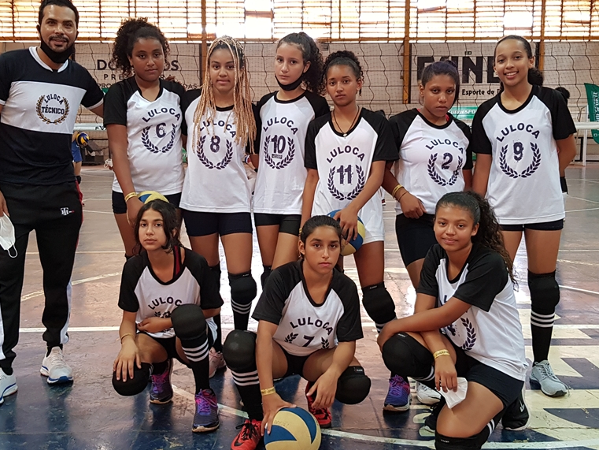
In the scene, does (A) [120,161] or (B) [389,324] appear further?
(A) [120,161]

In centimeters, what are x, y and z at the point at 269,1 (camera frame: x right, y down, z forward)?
(-99, -734, 2161)

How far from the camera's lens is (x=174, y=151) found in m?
3.22

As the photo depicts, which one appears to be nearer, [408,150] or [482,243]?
[482,243]

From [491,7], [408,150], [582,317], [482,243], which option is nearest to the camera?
[482,243]

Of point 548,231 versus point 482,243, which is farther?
point 548,231

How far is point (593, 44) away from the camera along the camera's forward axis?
23214 millimetres

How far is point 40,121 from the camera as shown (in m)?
3.00

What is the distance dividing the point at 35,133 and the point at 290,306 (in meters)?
1.45

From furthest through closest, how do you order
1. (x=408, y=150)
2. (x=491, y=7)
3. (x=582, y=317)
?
1. (x=491, y=7)
2. (x=582, y=317)
3. (x=408, y=150)

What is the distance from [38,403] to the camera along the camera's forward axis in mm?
2922

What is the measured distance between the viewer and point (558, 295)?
3.05m

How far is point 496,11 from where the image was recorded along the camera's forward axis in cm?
2248

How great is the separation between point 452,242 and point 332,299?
1.71 ft

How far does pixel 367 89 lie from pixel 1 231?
812 inches

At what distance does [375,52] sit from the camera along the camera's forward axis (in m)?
22.2

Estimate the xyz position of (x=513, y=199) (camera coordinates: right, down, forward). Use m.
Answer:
(0.99, -0.12, 3.03)

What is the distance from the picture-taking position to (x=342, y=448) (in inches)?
98.4

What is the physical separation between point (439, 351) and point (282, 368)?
2.07 ft

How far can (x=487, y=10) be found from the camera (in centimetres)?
2253

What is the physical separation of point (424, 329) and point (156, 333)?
1.16 meters

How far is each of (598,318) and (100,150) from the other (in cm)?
2110

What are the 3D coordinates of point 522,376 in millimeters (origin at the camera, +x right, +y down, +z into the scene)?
(858, 582, 2517)
